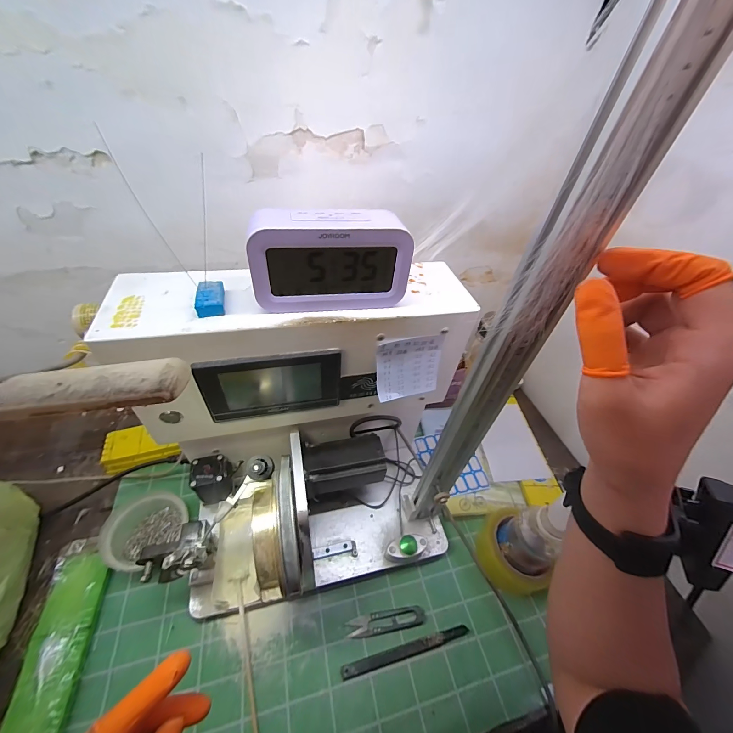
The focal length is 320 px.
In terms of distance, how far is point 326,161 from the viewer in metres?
0.45

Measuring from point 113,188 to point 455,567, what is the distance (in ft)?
2.29

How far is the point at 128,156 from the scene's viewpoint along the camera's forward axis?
1.263 ft

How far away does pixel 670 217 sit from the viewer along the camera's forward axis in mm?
429

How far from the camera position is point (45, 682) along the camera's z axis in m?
0.35

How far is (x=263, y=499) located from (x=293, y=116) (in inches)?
18.04

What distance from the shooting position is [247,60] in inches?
14.02

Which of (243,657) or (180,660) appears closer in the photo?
(180,660)

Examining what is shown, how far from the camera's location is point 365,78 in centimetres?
39.5

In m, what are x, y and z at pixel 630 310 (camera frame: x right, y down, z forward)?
(0.180, -0.038, 0.218)

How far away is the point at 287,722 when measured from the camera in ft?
1.15

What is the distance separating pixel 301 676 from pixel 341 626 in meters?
0.07

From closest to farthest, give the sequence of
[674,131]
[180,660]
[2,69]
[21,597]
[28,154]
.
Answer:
[674,131]
[180,660]
[2,69]
[28,154]
[21,597]

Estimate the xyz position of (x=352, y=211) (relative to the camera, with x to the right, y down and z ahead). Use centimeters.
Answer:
(-1.3, -13.4, 27.7)

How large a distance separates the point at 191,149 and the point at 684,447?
1.820 ft

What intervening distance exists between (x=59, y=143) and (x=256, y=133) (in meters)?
0.22

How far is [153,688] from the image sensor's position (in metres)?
0.21

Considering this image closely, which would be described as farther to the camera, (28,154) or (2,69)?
(28,154)

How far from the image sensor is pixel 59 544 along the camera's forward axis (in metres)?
0.46

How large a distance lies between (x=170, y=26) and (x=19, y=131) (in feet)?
0.65

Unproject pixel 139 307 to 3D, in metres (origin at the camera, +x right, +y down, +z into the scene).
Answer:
(-0.202, -0.053, 0.286)

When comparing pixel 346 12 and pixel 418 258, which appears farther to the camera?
pixel 418 258

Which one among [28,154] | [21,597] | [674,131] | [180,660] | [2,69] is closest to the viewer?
[674,131]
